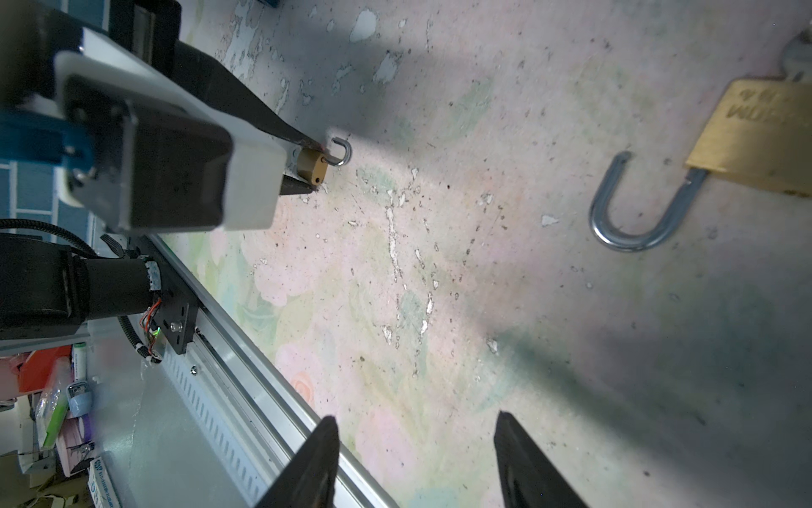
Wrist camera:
Prompt: Specify the displacement of the fingertips to the small brass padlock at (751, 140), resolved along the gripper's left-right, up-down and forward-back axes.
Response: Right 109mm; up 80mm; forward 35mm.

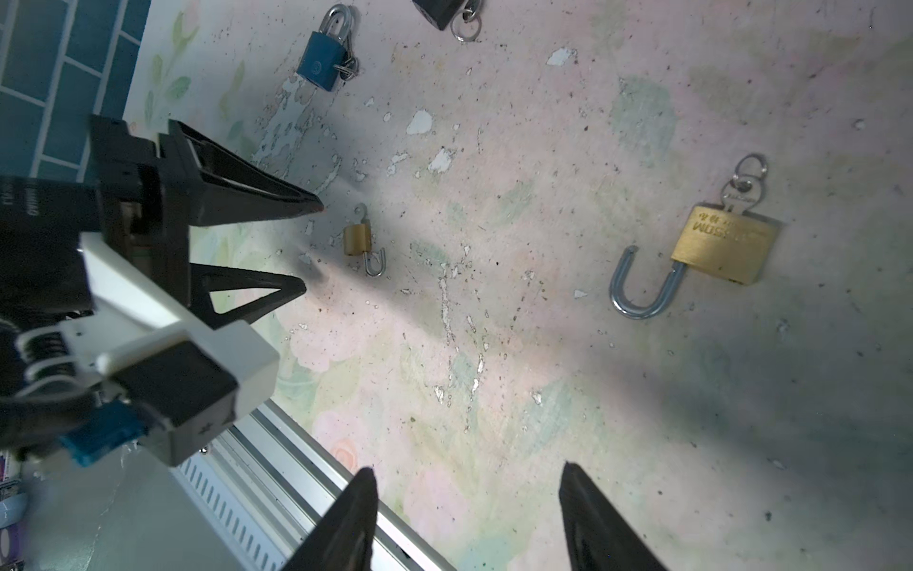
Prompt: Specify the displacement of the fingertips to the blue padlock at (328, 60), resolved along the gripper's left-right, up-down and forward-back axes.
Response: Left 107mm; up 132mm; forward 255mm.

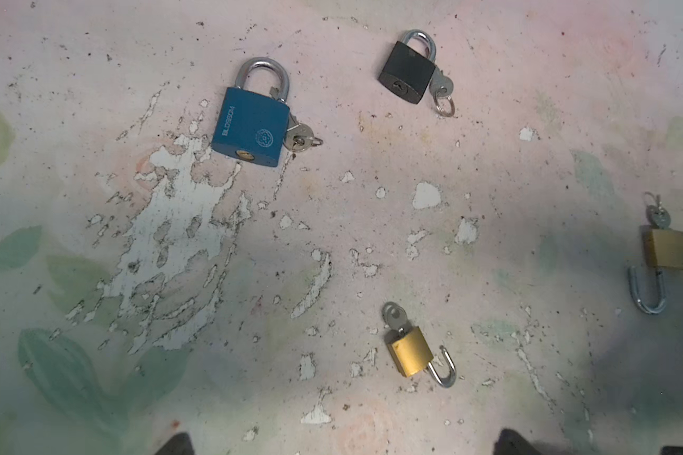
Prompt: Specify the displacement of the fingertips to the black padlock at (408, 70), resolved along the gripper's left-right, up-down and forward-back axes.
Response: Right 49mm; up 78mm; forward 199mm.

